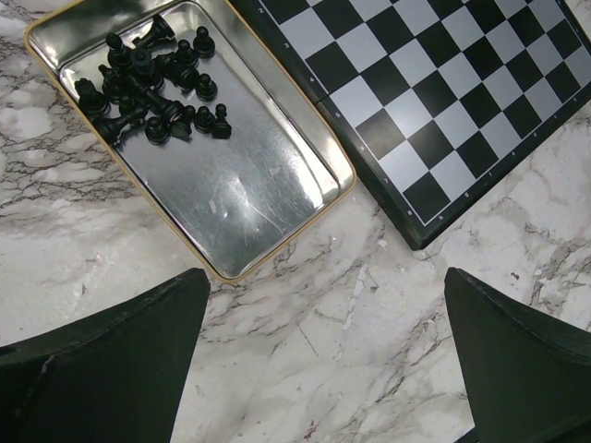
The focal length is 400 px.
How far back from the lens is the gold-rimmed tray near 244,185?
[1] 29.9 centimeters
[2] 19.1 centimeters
[1] 29.9 centimeters
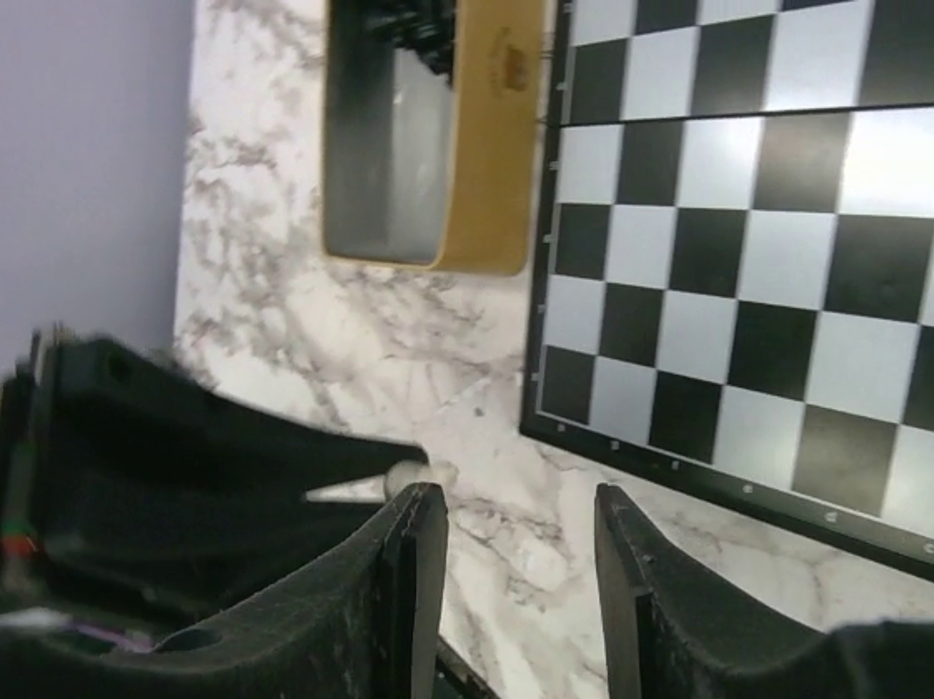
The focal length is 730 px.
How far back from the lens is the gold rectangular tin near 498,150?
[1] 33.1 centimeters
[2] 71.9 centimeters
[1] 33.1 centimeters
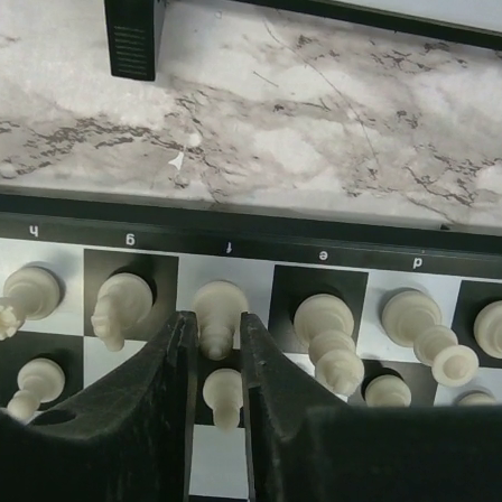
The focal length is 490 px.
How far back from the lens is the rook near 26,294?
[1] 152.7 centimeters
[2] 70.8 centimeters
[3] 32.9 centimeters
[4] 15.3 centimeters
[4] 15.3 centimeters
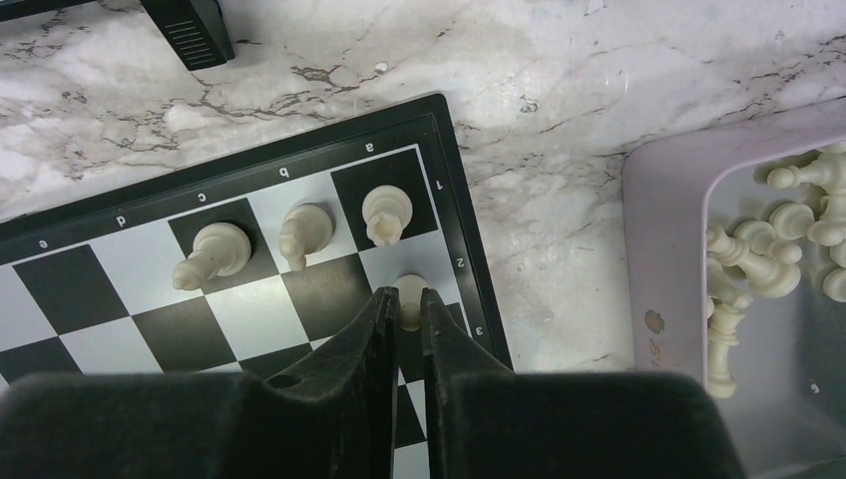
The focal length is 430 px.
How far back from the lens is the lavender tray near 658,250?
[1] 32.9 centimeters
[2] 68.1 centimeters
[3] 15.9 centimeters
[3] 15.9 centimeters
